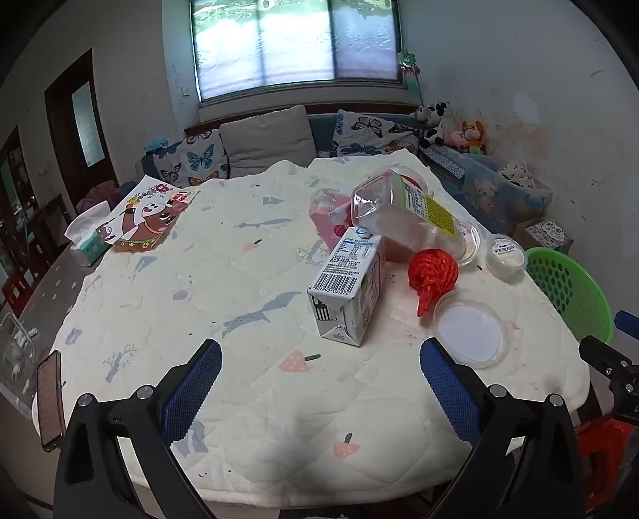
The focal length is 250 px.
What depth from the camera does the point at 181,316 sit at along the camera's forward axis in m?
0.266

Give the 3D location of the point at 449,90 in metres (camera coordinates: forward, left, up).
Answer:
(1.205, -0.933, 1.296)

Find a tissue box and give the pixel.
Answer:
(86, 244)

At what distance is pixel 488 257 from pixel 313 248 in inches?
9.88

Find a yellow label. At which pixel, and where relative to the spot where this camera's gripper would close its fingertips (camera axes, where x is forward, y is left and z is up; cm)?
[439,216], offset (9.1, -12.2, 9.0)

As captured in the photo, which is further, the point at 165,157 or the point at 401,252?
the point at 165,157

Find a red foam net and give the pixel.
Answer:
[431, 275]

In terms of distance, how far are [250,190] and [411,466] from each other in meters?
0.567

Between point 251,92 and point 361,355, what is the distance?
2.447 m

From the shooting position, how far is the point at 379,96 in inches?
73.56

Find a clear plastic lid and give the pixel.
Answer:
[471, 329]

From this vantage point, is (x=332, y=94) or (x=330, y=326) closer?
(x=330, y=326)

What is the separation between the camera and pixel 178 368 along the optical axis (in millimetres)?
78

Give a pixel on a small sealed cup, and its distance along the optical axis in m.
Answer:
(505, 251), 0.267 m

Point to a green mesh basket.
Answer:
(570,288)

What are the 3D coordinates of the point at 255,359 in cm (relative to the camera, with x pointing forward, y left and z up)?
(21.9, 6.0, -8.4)

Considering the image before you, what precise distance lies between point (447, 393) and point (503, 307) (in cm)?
23.5

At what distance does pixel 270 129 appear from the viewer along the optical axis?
4.502 feet

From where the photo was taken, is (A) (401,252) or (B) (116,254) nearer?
(A) (401,252)

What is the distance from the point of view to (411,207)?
0.631ft

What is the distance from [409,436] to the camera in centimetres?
15.2

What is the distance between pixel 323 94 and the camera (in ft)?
6.099

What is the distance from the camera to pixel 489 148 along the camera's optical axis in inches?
41.61
